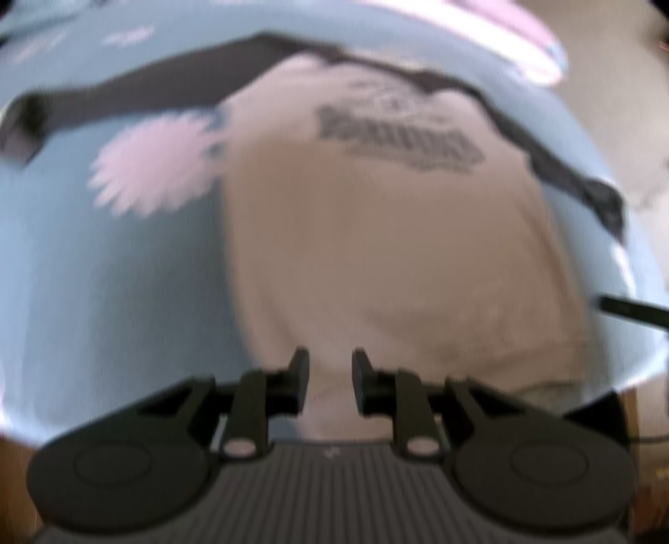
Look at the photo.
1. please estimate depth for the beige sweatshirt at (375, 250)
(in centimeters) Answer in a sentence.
The picture puts the beige sweatshirt at (375, 250) at a depth of 27.5 cm.
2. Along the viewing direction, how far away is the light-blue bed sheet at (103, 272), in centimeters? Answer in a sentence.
Seen from the camera, the light-blue bed sheet at (103, 272) lies at a depth of 21.2 cm.
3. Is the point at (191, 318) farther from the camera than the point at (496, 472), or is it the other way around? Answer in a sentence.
Seen from the camera, of the point at (191, 318) and the point at (496, 472) the further one is the point at (191, 318).
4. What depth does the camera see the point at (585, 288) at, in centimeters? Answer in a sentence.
Judging by eye, the point at (585, 288) is 35.1 cm from the camera.
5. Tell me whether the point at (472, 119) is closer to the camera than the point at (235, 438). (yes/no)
No
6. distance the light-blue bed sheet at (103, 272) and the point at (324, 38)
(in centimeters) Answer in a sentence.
The distance separating the light-blue bed sheet at (103, 272) and the point at (324, 38) is roughly 52.0 cm.
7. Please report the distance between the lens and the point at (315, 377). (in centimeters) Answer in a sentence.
The camera is separated from the point at (315, 377) by 21.8 cm.
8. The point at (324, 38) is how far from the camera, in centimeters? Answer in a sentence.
Measured from the camera, the point at (324, 38) is 44.0 cm away.
